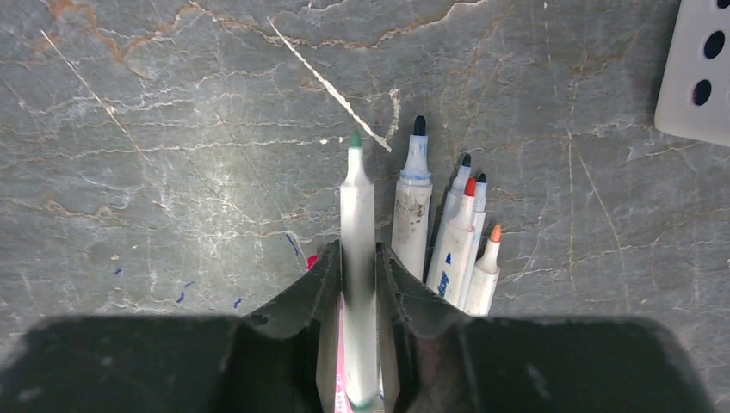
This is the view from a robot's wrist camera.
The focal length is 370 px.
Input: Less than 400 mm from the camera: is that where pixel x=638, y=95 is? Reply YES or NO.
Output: YES.
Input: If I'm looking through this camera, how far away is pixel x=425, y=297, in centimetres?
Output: About 9.1 cm.
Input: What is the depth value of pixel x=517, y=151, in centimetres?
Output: It's about 15.6 cm away.
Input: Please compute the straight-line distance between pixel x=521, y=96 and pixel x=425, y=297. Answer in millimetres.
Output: About 101 mm.
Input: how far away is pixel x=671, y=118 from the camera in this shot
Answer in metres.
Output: 0.139 m or so.
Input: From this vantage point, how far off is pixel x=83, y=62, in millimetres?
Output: I'd estimate 147 mm.
